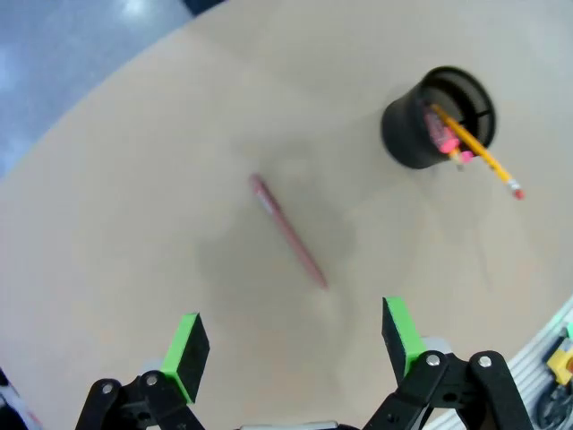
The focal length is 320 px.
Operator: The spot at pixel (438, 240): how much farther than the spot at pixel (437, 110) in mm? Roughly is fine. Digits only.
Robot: 52
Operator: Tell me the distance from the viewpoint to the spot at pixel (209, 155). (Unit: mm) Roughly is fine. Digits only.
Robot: 330
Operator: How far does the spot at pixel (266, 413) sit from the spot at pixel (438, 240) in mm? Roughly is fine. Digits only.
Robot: 292
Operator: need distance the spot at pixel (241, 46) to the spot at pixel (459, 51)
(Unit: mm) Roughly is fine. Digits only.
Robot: 270
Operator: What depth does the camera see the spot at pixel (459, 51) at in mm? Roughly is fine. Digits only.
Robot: 331
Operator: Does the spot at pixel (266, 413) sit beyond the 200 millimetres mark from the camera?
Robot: yes
